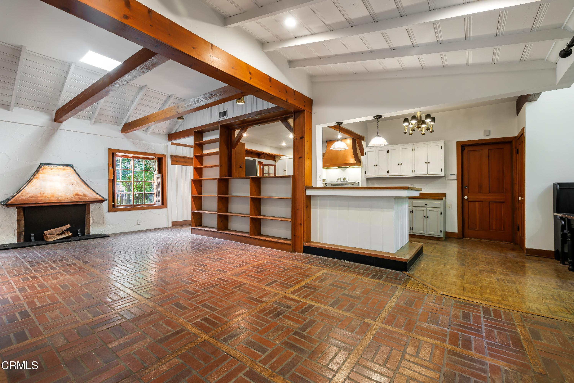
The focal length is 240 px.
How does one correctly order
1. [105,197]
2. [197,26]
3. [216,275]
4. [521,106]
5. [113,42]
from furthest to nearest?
[105,197]
[521,106]
[113,42]
[216,275]
[197,26]

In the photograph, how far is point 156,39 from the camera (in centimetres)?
225

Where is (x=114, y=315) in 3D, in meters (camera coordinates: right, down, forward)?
(-1.63, 1.17, 2.27)

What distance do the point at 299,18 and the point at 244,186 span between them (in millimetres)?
3668

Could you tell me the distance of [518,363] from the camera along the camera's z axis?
1647 mm

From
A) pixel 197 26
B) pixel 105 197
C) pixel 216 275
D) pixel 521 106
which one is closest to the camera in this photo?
pixel 197 26

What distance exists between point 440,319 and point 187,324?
7.51 feet

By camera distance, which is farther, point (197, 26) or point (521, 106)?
point (521, 106)

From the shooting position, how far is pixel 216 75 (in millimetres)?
3014

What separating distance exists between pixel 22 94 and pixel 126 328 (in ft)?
20.0

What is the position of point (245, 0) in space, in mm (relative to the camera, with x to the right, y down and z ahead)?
(-468, -2131, 2682)

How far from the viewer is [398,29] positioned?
2867 millimetres

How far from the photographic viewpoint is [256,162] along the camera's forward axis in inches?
367

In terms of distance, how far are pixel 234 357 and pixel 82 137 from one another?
714 centimetres

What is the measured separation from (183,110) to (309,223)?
3.74 meters

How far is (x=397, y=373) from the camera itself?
1.55 metres

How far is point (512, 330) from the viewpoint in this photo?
2.04 m

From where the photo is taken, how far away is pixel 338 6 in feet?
8.73

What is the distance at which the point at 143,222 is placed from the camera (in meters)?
7.28

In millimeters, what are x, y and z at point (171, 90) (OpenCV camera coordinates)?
(-2855, -2483, 5906)

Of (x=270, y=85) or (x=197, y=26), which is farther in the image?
(x=270, y=85)

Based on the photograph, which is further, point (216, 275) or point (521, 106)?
point (521, 106)

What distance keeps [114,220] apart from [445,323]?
7.66 metres
